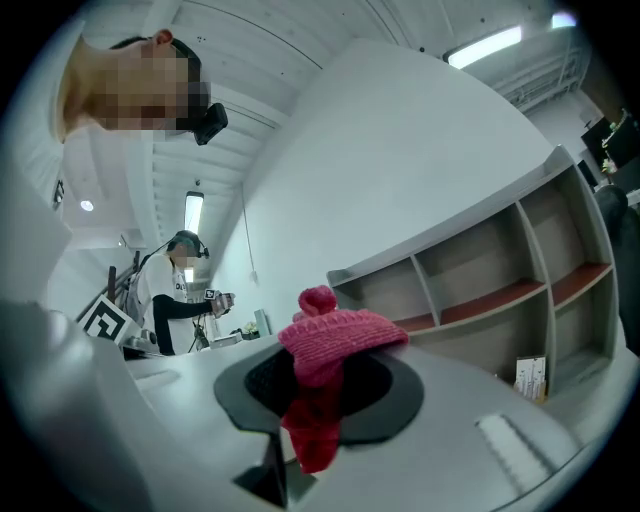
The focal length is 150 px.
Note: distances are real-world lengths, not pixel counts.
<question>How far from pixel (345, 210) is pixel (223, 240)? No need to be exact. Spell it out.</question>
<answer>two hundred thirty-seven centimetres</answer>
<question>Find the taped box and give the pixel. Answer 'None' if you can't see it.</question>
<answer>None</answer>
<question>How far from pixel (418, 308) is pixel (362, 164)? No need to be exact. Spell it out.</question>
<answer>sixty-four centimetres</answer>
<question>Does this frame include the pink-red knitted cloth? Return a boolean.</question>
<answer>true</answer>
